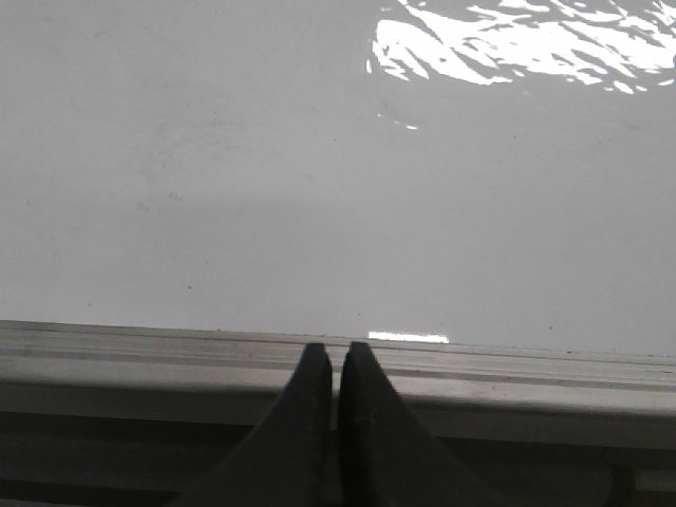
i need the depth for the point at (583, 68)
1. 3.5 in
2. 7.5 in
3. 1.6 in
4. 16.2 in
2.
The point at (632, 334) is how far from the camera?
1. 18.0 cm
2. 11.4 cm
1.
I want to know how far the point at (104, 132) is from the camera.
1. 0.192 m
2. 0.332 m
1.
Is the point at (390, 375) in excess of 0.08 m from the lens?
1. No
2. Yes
2.
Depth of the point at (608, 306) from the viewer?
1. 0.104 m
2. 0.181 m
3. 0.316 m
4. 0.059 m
2.
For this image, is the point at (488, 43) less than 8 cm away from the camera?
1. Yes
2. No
2.
